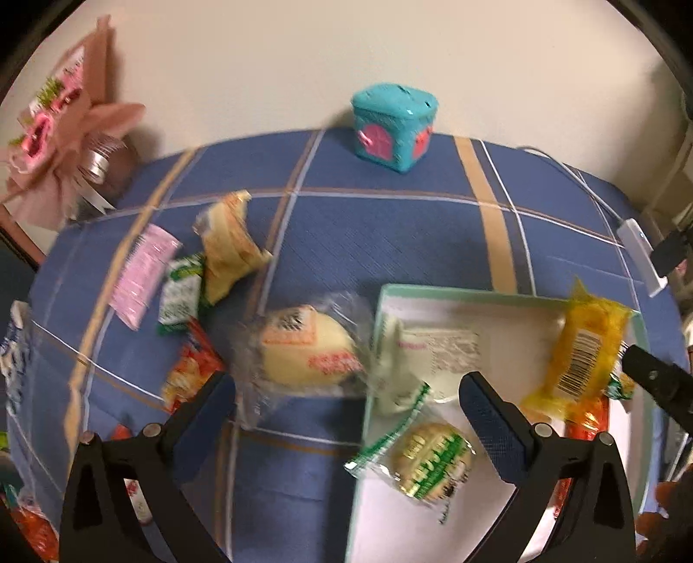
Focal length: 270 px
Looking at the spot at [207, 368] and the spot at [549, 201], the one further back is the spot at [549, 201].
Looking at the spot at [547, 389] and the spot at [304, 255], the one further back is the spot at [304, 255].
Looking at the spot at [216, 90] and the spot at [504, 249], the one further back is the spot at [216, 90].
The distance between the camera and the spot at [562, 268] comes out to 20.3cm.
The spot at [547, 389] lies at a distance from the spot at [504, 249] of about 13.4cm.
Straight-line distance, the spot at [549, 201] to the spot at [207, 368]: 39.9cm.
